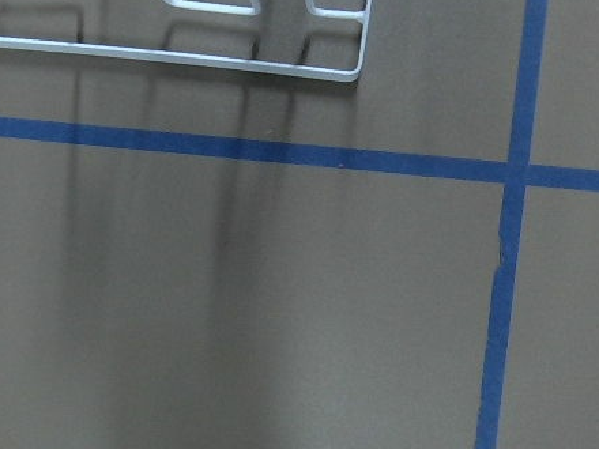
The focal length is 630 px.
Q: What's the depth to the surface at (x=477, y=23)? Measure in centimeters. Answer in a sentence.
A: The surface at (x=477, y=23) sits 30.0 cm from the camera.
Q: What's the depth to the surface at (x=285, y=123)? Measure in centimeters. Answer in a sentence.
A: The surface at (x=285, y=123) sits 30.2 cm from the camera.
Q: What's the depth to the surface at (x=98, y=181)? Measure in centimeters. Answer in a sentence.
A: The surface at (x=98, y=181) sits 30.3 cm from the camera.
Q: What's the depth to the surface at (x=592, y=268)? Measure in centimeters. Answer in a sentence.
A: The surface at (x=592, y=268) sits 30.2 cm from the camera.
